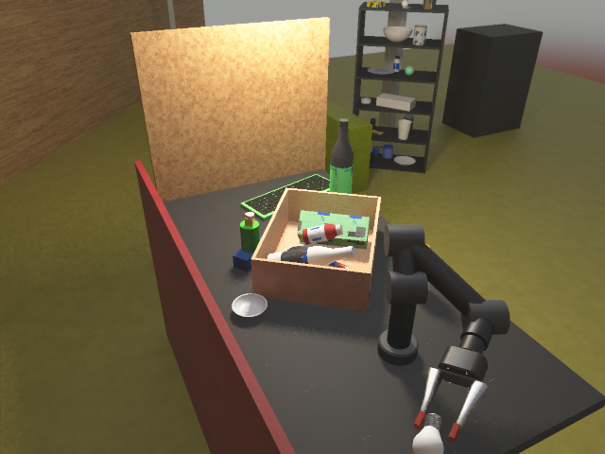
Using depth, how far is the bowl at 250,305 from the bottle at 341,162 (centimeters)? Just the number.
60.6

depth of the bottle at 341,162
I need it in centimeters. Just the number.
163.1

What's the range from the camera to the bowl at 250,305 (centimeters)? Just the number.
127.4

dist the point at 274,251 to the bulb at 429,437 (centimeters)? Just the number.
77.9

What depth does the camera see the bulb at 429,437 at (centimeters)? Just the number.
80.1

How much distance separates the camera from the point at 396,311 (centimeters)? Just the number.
105.7

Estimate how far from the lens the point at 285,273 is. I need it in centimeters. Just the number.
125.2

